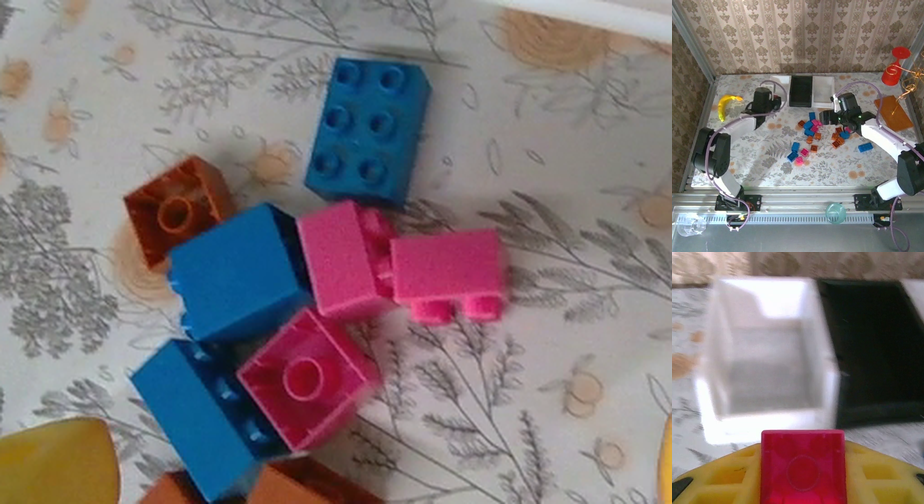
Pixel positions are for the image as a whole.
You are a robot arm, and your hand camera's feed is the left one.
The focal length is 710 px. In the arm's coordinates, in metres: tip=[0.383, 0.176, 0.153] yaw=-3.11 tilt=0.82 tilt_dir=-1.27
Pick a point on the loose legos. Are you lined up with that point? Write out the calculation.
Loose legos: at (303, 291)
Spot straight below the gripper: (508, 437)
Offset right in the image: about -0.056 m
Offset up in the image: about 0.044 m
Image right, in the arm's axes = (cos(yaw), sin(yaw)) = (cos(-3.11), sin(-3.11)) = (-1.000, -0.032)
Image up, in the arm's axes = (-sin(yaw), cos(yaw)) = (0.032, -1.000)
Move = offset right * image right + offset up * image up = -0.056 * (-1.000, -0.032) + 0.044 * (0.032, -1.000) = (0.057, -0.042) m
New position = tip + move = (0.383, 0.176) + (0.057, -0.042) = (0.440, 0.134) m
Length of the move = sqrt(0.057^2 + (-0.042)^2) = 0.071 m
Lined up (within 0.02 m)? 0.071 >= 0.02, so no
